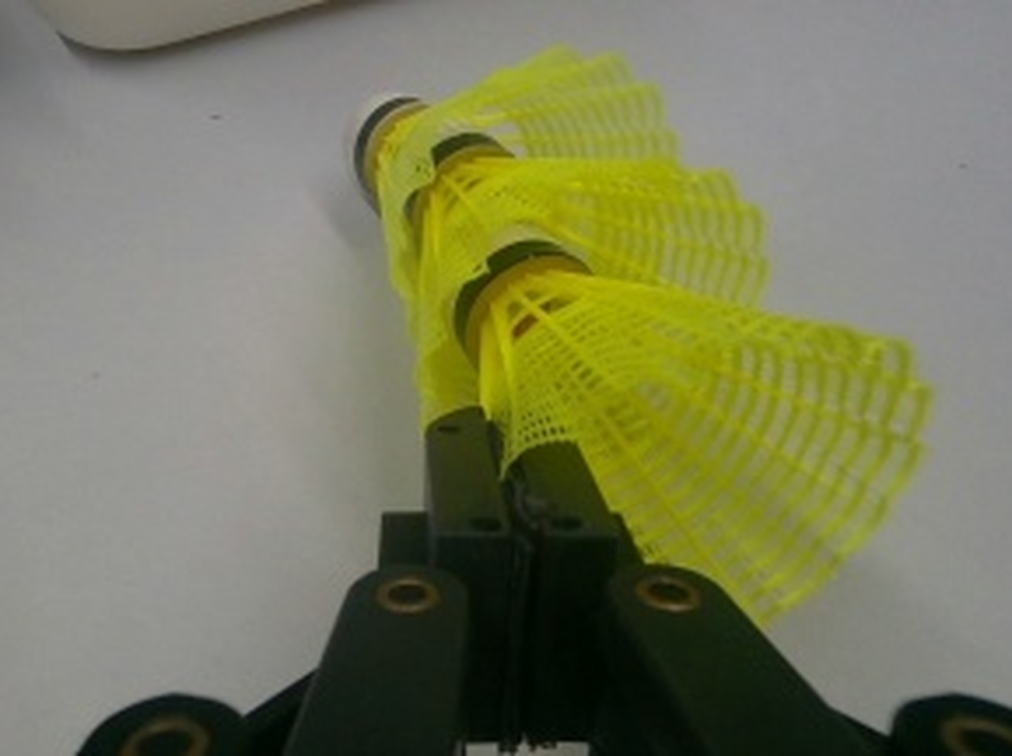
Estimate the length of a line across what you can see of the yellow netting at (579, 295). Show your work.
Actual size ≈ 12.4 cm
Endpoints: (406, 117), (838, 561)
Size in the image = sqrt((838 - 406)^2 + (561 - 117)^2) = 619 px
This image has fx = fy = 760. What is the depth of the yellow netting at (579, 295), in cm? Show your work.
Depth = focal length * actual size / size in the image = 760 * 12.4 / 619 = 15.2 cm
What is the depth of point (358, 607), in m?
0.070
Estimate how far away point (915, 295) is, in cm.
17.8
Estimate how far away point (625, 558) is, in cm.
8.3
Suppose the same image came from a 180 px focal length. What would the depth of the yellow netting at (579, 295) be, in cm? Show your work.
Depth = focal length * actual size / size in the image = 180 * 12.4 / 619 = 3.6 cm
